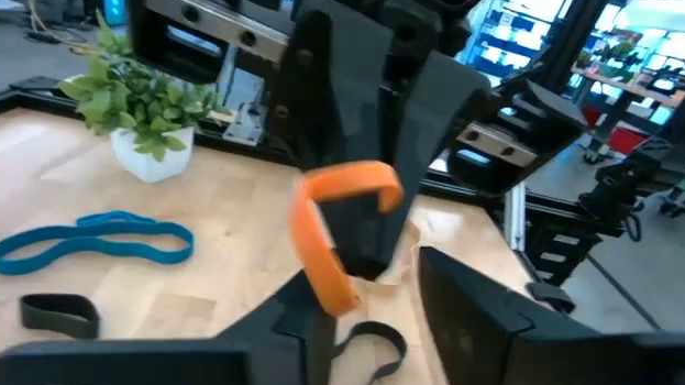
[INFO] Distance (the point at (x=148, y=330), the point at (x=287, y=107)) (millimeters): 223
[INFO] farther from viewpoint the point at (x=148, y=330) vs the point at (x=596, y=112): point at (x=596, y=112)
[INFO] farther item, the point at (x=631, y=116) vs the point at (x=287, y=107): point at (x=631, y=116)
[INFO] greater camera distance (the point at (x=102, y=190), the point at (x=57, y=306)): point at (x=102, y=190)
